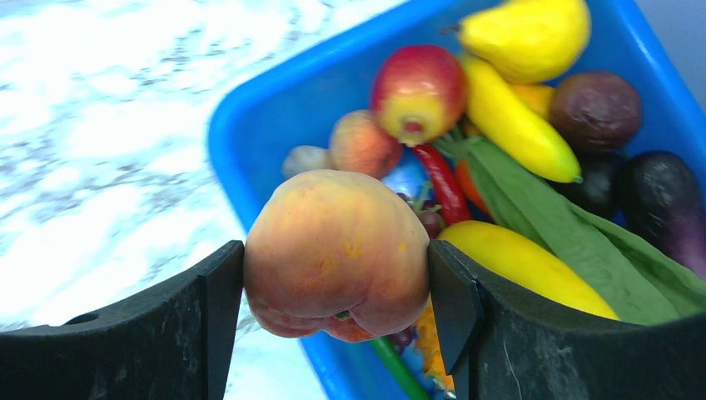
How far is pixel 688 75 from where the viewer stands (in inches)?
10.13

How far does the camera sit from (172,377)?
8.1 cm

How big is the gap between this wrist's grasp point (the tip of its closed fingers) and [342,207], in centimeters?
2.7

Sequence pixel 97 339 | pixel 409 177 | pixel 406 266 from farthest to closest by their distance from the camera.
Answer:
pixel 409 177
pixel 406 266
pixel 97 339

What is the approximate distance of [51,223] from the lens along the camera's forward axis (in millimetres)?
364

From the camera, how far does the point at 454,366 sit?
0.358ft

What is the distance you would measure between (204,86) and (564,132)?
0.339 meters

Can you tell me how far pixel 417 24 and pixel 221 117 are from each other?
5.92 inches

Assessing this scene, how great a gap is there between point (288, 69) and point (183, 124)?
0.183 m

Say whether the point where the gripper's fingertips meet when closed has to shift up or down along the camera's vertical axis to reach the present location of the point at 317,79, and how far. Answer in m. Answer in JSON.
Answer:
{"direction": "up", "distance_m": 0.107}

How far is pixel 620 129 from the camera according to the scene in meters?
0.245

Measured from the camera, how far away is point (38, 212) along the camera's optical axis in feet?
1.197

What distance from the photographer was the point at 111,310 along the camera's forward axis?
76 millimetres

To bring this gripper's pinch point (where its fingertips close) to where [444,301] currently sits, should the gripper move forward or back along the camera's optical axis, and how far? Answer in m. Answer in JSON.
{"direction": "back", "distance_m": 0.030}

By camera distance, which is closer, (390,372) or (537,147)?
(537,147)

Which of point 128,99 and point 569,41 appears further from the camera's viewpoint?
point 128,99

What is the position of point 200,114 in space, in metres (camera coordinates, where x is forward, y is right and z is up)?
(0.373, -0.162, 0.091)

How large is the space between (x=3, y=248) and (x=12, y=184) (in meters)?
0.066

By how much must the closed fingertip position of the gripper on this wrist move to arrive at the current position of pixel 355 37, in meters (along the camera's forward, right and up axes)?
(0.098, 0.007, 0.132)

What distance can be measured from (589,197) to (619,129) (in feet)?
0.174

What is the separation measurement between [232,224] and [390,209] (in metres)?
0.265

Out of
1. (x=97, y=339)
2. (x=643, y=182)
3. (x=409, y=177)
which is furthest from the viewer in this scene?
(x=409, y=177)

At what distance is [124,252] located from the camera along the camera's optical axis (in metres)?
0.360

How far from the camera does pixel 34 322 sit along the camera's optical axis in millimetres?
355

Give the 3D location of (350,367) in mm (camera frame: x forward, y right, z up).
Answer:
(244, -4, -112)

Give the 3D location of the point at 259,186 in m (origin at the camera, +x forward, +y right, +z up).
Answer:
(0.260, -0.069, 0.012)
